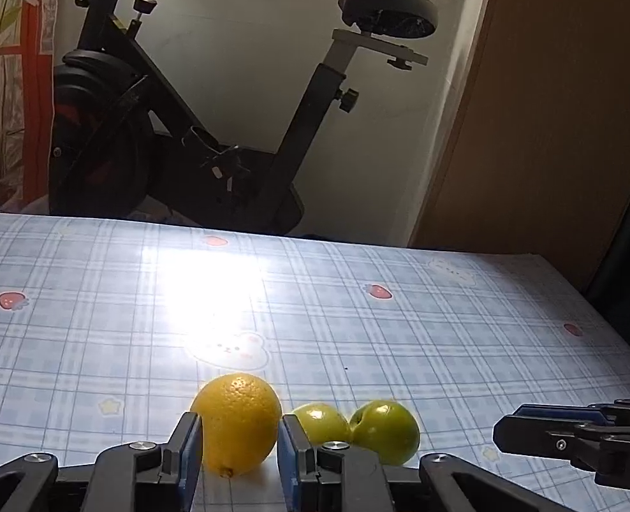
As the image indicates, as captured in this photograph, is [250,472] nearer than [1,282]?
Yes

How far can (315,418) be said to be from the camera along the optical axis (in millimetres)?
262

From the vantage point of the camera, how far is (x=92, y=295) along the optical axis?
36.7cm

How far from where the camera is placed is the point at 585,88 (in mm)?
573

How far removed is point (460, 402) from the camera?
0.363 m

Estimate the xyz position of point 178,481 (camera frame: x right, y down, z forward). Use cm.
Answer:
(-2.9, 5.0, 9.4)

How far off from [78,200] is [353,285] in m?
1.030

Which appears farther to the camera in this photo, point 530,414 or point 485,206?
point 485,206

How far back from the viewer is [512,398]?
1.252 ft

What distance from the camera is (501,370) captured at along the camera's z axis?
1.358ft

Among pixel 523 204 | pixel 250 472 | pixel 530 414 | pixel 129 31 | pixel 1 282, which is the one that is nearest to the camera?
pixel 530 414

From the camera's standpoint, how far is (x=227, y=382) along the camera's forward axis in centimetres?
25.7

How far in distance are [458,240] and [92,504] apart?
0.696 meters

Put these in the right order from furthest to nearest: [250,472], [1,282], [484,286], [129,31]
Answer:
[129,31], [484,286], [1,282], [250,472]

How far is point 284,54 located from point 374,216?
524mm

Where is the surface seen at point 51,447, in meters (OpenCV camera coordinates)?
(-0.155, 0.112, 0.235)

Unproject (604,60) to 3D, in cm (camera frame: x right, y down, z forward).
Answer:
(42.3, -29.0, 55.2)

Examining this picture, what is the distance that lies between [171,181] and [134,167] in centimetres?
11.0

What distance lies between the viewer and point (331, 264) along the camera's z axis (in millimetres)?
506

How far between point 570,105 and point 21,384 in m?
0.717

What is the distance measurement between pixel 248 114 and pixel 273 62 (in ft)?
0.575

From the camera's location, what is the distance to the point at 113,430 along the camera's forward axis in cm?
26.1

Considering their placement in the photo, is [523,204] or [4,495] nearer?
[4,495]
